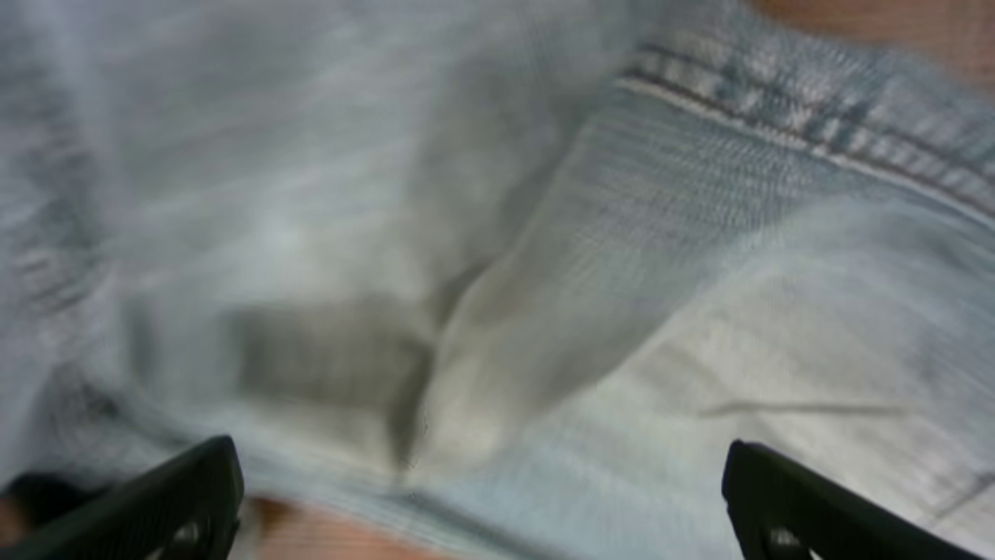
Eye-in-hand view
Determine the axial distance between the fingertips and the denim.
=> That'd be 7.6 cm.
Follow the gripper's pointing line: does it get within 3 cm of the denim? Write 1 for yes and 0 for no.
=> 1
